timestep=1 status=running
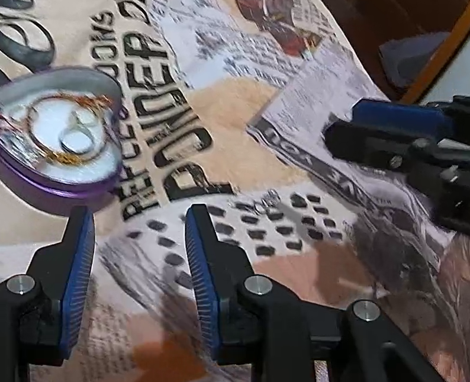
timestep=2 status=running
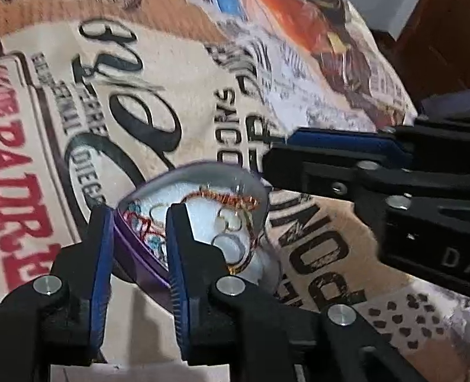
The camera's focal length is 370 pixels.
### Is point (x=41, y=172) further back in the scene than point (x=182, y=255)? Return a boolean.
True

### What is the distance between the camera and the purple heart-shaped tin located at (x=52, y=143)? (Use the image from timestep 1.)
~7.7 inches

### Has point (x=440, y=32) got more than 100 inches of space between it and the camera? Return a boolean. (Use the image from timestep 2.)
False

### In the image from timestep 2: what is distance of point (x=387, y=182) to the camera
~4.4 inches

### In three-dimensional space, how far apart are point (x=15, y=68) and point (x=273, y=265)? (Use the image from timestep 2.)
~11.3 inches

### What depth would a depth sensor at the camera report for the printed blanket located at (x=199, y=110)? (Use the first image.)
~10.3 inches

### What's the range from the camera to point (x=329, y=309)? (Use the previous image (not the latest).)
~3.2 inches

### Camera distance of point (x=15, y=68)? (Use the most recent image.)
~11.2 inches

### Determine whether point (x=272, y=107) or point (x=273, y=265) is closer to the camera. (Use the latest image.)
Point (x=273, y=265)

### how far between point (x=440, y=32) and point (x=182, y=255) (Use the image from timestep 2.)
~88.3 inches

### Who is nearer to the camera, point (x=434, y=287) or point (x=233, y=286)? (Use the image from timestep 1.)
Point (x=233, y=286)

